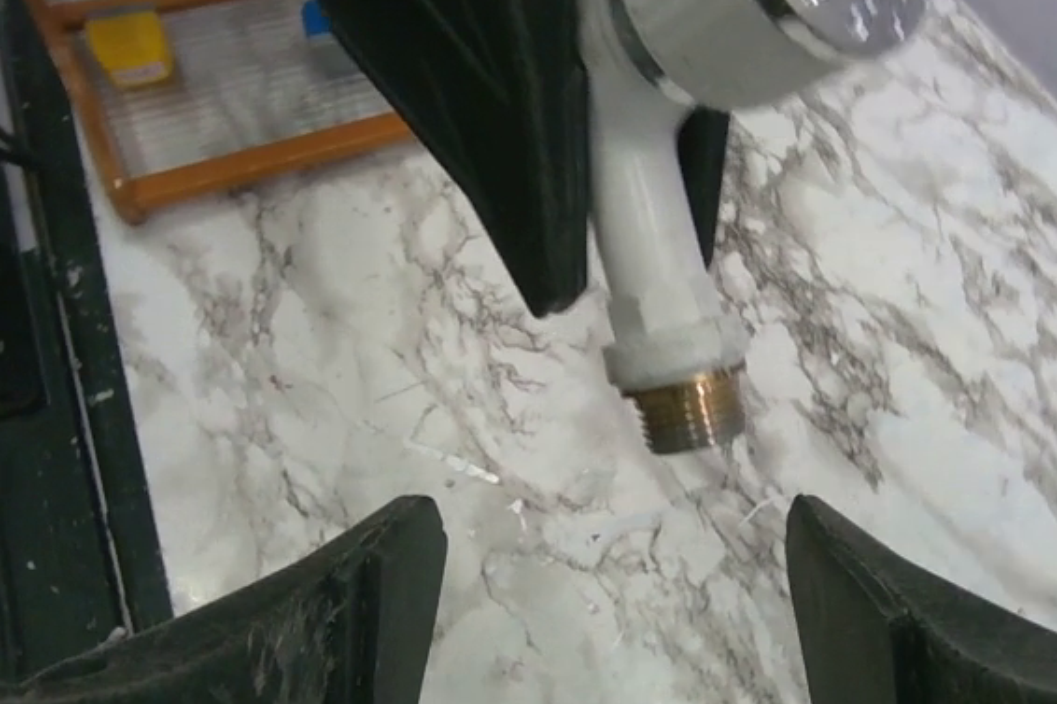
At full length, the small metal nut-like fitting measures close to 0.7 inches.
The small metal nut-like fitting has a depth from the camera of 5.6 inches.
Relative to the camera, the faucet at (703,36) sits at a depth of 4.2 inches.
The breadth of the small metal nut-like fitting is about 0.5 inches.
